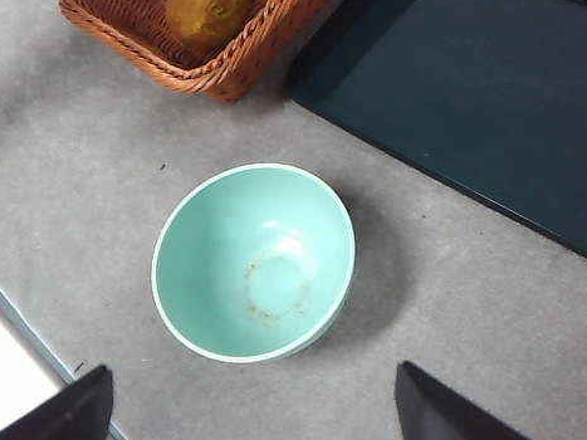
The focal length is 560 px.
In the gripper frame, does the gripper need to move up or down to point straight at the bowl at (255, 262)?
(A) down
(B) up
(A)
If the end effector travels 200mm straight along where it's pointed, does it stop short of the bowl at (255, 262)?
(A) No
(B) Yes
(B)
